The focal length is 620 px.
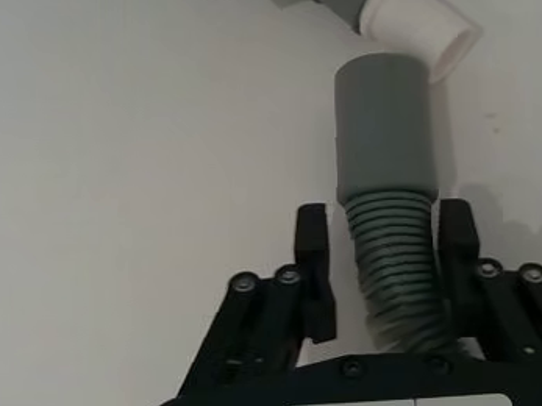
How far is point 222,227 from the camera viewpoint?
178mm

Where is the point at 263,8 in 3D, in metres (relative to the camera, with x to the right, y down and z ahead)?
(-0.002, -0.061, 0.192)

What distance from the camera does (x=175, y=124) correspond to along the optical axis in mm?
193

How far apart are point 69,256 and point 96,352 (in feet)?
0.099

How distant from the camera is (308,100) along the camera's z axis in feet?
0.582

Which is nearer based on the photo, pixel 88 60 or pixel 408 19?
pixel 408 19

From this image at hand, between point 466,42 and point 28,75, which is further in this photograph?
point 28,75

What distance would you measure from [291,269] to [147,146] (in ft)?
0.221

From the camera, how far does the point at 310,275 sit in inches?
6.08

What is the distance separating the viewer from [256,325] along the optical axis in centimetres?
14.7

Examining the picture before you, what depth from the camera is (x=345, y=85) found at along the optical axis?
0.161 m

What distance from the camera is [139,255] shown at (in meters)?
0.185

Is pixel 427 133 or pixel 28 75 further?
pixel 28 75

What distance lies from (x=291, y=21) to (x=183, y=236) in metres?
0.072

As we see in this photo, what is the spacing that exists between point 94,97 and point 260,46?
0.190 feet

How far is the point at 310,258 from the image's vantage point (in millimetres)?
155

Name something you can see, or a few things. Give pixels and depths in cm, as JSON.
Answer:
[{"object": "ribbed hose", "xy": [399, 281], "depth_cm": 15.5}]

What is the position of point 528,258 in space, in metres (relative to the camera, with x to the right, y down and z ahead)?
(0.063, 0.014, 0.144)
